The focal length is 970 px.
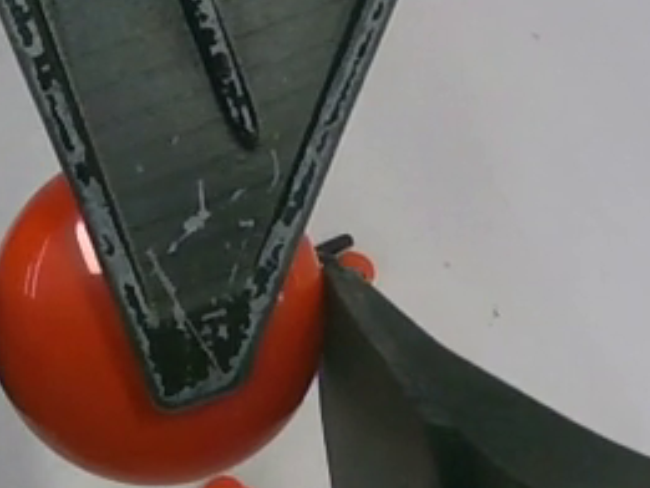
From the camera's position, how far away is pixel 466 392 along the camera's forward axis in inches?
3.98

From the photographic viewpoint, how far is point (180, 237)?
0.407 feet

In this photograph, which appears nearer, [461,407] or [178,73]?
[461,407]

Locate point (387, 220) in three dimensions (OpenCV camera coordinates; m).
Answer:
(0.025, -0.010, 0.417)

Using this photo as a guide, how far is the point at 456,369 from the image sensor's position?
0.107 meters

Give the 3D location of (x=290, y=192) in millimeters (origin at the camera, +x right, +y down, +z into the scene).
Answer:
(-5, -7, 125)

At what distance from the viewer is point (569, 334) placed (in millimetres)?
439

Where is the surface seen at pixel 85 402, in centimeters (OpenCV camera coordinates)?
(-3.3, 2.2, 13.0)

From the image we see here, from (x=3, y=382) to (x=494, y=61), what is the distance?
40.5cm

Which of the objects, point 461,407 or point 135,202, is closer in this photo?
point 461,407

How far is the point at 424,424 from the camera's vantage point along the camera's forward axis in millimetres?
94

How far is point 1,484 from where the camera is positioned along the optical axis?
11.47 inches

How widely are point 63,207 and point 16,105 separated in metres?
0.237

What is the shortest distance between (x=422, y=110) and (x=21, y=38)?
35.6 centimetres

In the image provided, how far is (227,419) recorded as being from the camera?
5.26 inches

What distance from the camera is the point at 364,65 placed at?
0.123 metres

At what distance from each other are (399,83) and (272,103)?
0.342 metres

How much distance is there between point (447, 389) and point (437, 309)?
0.309 metres

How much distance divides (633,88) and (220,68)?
465mm

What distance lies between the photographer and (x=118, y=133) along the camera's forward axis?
0.121 metres

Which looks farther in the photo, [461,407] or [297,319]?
[297,319]
